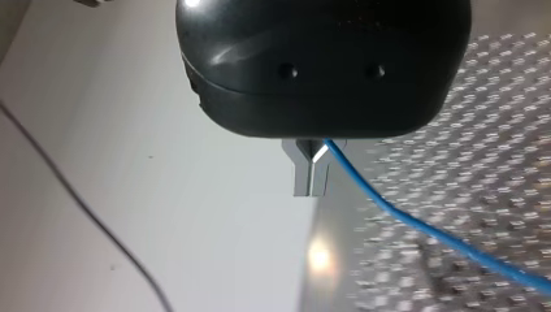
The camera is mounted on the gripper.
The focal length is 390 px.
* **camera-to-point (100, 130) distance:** 55.6 cm.
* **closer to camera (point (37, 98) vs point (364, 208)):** Point (364, 208).
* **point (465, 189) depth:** 34.7 cm.
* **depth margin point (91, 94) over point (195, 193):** 13.8 cm.
